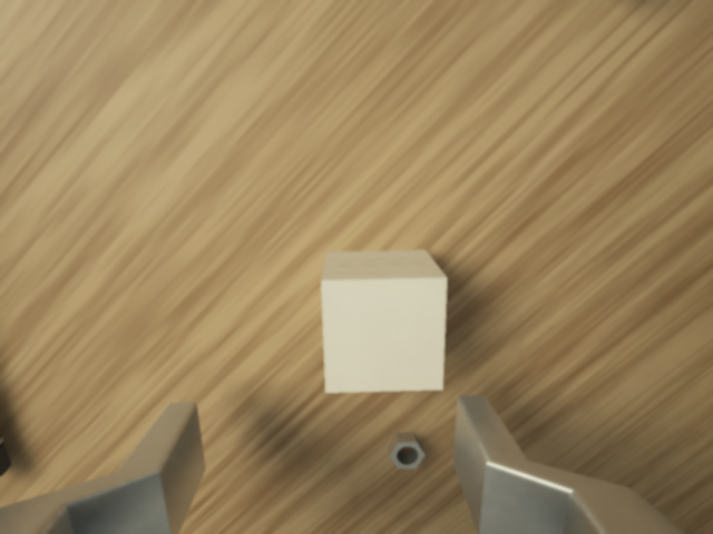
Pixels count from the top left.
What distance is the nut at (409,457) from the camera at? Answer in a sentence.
It's 138 mm away.
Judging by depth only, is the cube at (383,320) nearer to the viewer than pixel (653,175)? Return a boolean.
true
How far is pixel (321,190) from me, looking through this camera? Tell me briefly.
Approximately 118 mm.
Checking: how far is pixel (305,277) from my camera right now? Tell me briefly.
Close to 125 mm.
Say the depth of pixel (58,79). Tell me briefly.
Somewhere near 110 mm.
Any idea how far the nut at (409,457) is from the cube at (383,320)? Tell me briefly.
Approximately 63 mm.
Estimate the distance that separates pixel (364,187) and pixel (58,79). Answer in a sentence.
I get 81 mm.
